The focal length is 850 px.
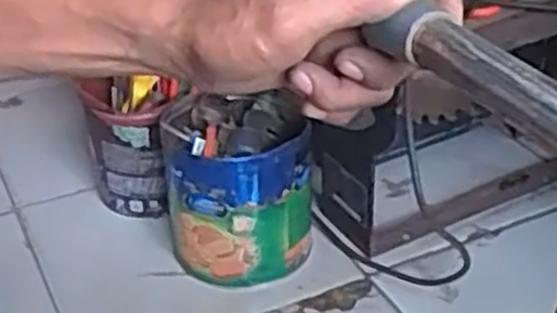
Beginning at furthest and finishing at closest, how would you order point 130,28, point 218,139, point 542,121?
point 218,139, point 130,28, point 542,121

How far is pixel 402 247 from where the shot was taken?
0.890 meters

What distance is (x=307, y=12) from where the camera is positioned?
14.31 inches

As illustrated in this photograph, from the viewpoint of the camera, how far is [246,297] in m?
0.844

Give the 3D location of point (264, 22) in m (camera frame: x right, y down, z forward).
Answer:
(-0.006, -0.057, 0.365)

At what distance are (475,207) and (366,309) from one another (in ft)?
0.662

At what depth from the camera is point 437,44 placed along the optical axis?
0.357 metres

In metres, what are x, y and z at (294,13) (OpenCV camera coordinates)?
(0.007, -0.061, 0.364)

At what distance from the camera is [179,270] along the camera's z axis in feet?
2.875

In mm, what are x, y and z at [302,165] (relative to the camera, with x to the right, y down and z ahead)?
(23, 8, 818)

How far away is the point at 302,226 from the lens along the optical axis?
2.812ft

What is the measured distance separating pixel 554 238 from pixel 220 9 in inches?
25.34

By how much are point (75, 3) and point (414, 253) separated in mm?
564

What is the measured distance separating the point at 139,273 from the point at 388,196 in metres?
0.300

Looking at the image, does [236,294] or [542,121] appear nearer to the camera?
[542,121]

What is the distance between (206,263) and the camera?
2.776 ft

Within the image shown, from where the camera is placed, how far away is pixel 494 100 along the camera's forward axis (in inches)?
12.78

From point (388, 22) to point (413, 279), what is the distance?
525mm

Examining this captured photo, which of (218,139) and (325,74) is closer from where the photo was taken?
(325,74)

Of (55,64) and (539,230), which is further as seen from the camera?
(539,230)

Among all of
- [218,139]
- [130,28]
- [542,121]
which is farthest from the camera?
[218,139]

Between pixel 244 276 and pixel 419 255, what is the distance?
18.6 cm

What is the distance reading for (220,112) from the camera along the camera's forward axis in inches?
34.81
